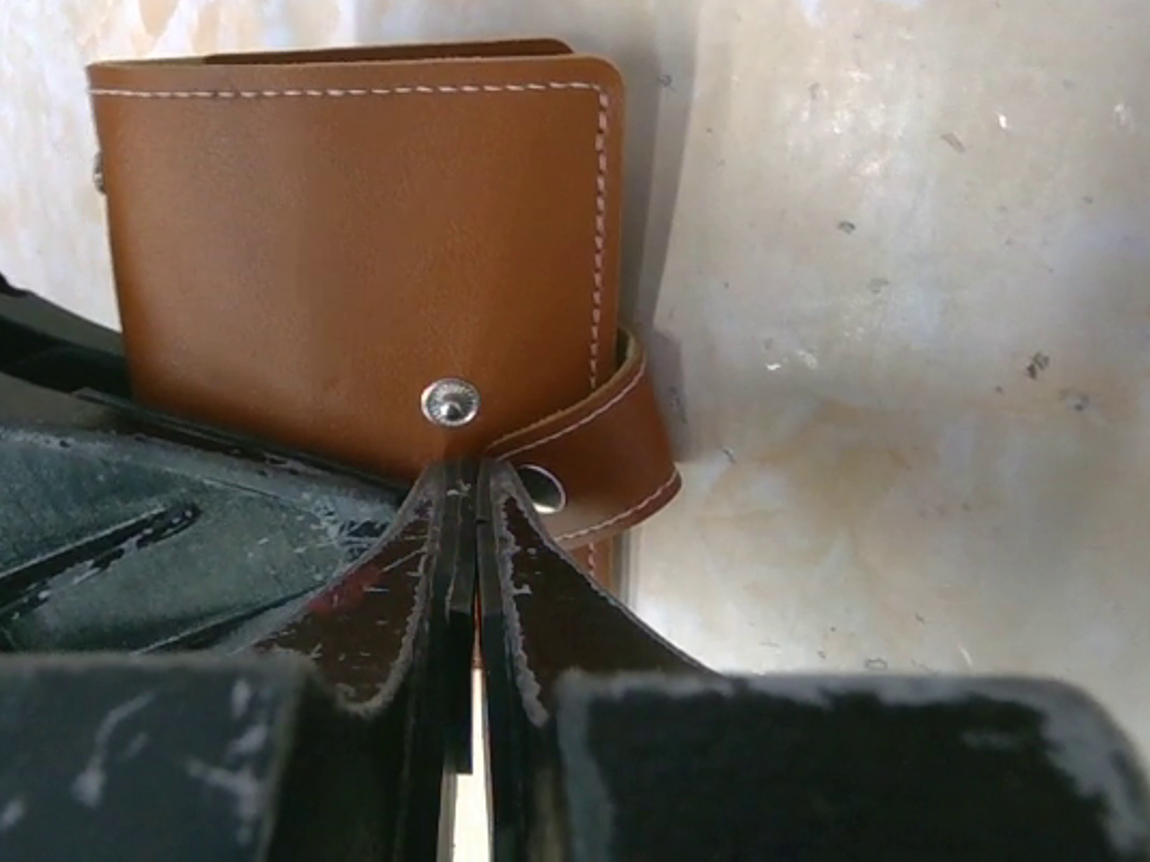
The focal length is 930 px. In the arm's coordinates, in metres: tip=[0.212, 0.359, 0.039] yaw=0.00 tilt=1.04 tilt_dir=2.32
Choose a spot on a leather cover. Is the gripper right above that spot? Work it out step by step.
Leather cover: pixel (368, 200)
Spot straight below the gripper: (584, 451)
Offset right in the image ~ -0.004 m
Offset up in the image ~ 0.044 m
Image right, in the arm's axes = (cos(yaw), sin(yaw)) = (cos(0.00), sin(0.00)) = (1.000, 0.000)
Image up, in the arm's axes = (-sin(yaw), cos(yaw)) = (0.000, 1.000)
Move = offset right * image right + offset up * image up = -0.004 * (1.000, 0.000) + 0.044 * (0.000, 1.000) = (-0.004, 0.044) m
Target = tip + move = (0.212, 0.359) + (-0.004, 0.044) = (0.208, 0.403) m
Distance to move = sqrt((-0.004)**2 + 0.044**2) = 0.044 m
Lined up (within 0.02 m)? 0.044 >= 0.02, so no
